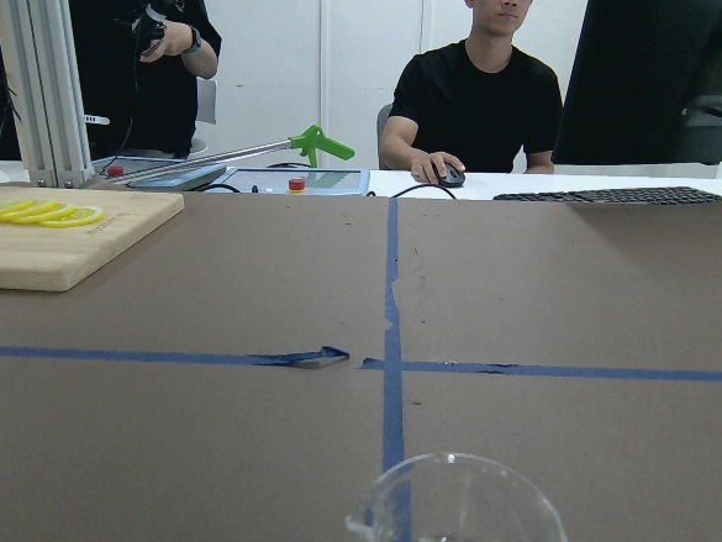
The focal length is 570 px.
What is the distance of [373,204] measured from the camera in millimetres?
674

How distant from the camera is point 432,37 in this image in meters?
2.402

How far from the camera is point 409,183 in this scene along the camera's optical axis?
1.254 m

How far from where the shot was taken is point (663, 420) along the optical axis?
288 millimetres

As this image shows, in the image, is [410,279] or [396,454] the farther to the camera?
[410,279]

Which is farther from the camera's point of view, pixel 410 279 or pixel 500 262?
pixel 500 262

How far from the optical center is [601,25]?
668 millimetres

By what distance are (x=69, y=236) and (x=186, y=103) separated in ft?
4.313

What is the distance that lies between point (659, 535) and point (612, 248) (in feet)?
1.204

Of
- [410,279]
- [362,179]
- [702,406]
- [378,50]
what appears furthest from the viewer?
[378,50]

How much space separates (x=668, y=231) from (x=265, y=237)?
0.416 metres

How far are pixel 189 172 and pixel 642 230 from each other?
2.799 ft

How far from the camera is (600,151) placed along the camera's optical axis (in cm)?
74.9

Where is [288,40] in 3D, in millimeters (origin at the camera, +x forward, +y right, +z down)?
(2419, -308, -976)

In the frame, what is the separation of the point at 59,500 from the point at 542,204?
59.9 cm

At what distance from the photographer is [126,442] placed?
0.865ft

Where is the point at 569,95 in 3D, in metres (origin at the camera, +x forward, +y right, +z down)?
(0.710, 0.260, -0.218)

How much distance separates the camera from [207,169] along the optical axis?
46.88 inches

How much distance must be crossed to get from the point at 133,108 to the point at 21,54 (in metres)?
0.981

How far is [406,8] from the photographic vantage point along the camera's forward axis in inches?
93.08

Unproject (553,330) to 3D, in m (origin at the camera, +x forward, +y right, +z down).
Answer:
(0.378, 0.128, 0.039)

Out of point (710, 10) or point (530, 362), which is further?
point (710, 10)

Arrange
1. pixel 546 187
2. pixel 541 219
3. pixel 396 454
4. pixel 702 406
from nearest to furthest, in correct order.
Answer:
pixel 396 454 → pixel 702 406 → pixel 541 219 → pixel 546 187
